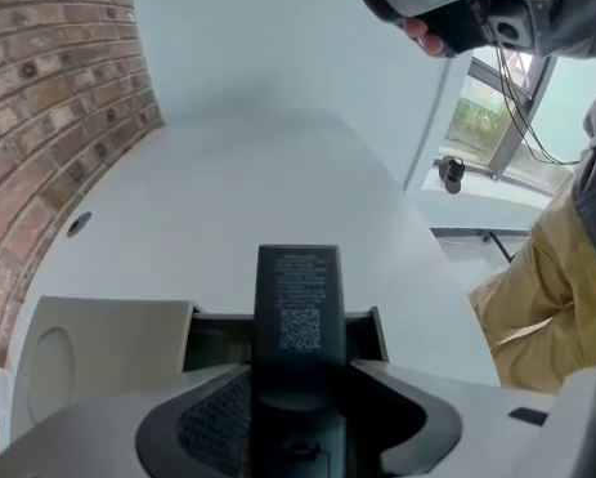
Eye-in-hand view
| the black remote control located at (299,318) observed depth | 4in |
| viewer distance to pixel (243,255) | 8in |
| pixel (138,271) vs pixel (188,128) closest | pixel (138,271) |
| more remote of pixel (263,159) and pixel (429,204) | pixel (429,204) |
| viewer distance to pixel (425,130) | 30in |
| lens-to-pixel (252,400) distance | 3in |
